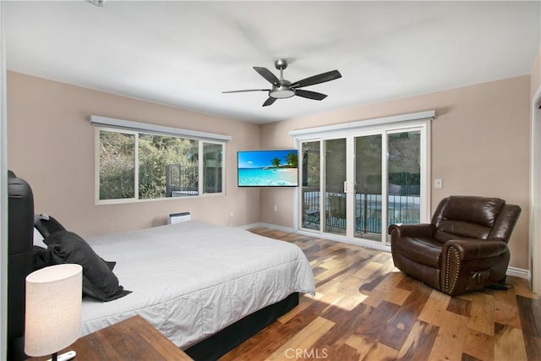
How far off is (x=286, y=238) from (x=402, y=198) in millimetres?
2192

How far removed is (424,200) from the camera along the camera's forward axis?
3.81m

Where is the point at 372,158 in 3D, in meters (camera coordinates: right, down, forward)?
(1.76, -0.38, 4.34)

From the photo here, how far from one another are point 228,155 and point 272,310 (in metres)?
3.70

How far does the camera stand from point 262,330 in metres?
2.06

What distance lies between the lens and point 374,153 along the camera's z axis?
4309 mm

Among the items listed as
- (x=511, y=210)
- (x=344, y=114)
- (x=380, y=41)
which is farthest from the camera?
(x=344, y=114)

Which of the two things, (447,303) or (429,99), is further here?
(429,99)

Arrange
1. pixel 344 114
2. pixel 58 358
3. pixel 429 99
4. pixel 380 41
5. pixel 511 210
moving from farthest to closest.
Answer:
pixel 344 114, pixel 429 99, pixel 511 210, pixel 380 41, pixel 58 358

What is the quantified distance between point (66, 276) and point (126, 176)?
3507 mm

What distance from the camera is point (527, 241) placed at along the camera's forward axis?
3.05 m

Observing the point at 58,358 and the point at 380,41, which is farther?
the point at 380,41

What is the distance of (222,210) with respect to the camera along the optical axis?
524 cm

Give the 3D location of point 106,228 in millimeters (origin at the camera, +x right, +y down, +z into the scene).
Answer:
(-2402, 704, 3664)

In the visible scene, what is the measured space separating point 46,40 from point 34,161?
5.25 feet

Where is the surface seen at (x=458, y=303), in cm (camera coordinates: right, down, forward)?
(184, 121, 245)

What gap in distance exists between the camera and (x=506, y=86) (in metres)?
3.17

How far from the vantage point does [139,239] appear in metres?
2.70

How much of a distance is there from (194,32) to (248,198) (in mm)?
3992

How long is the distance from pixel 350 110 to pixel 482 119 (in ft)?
6.18

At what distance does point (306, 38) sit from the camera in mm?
2230

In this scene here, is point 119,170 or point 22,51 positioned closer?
point 22,51

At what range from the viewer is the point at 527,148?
306 cm
